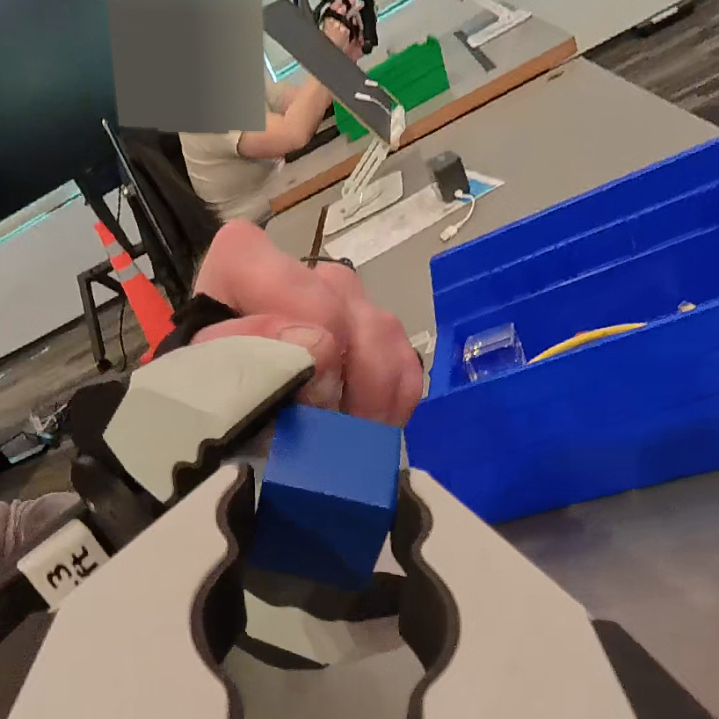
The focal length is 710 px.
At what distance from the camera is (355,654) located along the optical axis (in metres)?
0.161

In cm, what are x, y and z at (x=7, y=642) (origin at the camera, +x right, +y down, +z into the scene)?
(-4.4, 3.5, 8.0)

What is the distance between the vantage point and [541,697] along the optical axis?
0.076 m

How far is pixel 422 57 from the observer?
1.915 metres

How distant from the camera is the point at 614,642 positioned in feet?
0.279

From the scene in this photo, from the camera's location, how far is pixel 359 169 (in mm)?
1578

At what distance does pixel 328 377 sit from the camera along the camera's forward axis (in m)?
0.186

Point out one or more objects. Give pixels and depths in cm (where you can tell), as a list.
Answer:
- small white label (64, 572)
- solid blue plastic cube (324, 506): 12.7 cm

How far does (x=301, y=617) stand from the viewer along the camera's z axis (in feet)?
0.558

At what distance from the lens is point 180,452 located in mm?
167
